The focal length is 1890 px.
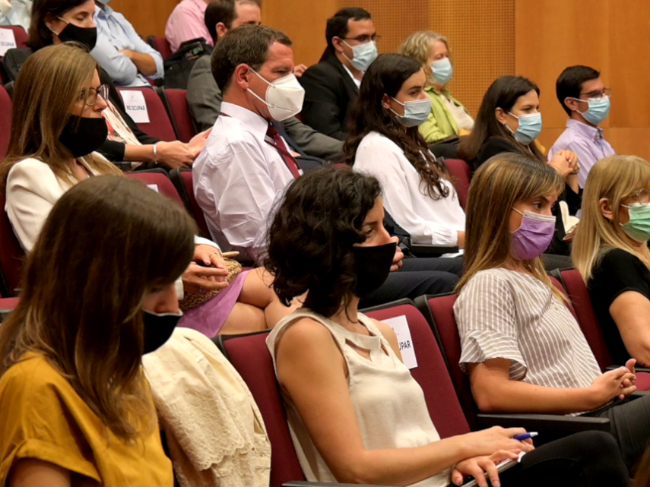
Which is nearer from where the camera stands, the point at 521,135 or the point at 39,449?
the point at 39,449

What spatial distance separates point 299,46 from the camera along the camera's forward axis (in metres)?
12.5

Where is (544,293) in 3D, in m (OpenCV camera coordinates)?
(0.57, 0.13, 4.89)

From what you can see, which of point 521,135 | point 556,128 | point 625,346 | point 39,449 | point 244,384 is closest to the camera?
point 39,449

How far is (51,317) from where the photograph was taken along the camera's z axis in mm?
2546

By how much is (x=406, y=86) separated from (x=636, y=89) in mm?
4479

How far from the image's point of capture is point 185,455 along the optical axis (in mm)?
3132

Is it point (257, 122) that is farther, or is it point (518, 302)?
point (257, 122)

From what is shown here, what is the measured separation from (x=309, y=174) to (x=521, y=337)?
3.53 ft

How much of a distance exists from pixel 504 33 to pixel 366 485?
8.98m

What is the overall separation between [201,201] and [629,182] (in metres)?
1.35

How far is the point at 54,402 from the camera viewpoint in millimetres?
2488

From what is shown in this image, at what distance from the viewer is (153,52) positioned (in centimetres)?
989

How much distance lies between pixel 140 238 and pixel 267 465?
2.90 ft

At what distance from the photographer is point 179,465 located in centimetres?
312

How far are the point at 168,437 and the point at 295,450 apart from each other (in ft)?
1.84

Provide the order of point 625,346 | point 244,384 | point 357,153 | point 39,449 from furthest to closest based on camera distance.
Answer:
point 357,153, point 625,346, point 244,384, point 39,449

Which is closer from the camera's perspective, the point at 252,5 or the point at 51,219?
the point at 51,219

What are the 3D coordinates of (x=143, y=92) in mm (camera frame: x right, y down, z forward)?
(-753, -627, 7840)

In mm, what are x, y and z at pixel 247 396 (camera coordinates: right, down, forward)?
(-138, 272, 3354)

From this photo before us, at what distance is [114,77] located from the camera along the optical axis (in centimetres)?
885

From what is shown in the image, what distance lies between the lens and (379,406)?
3.68 meters

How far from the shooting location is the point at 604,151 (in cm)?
968
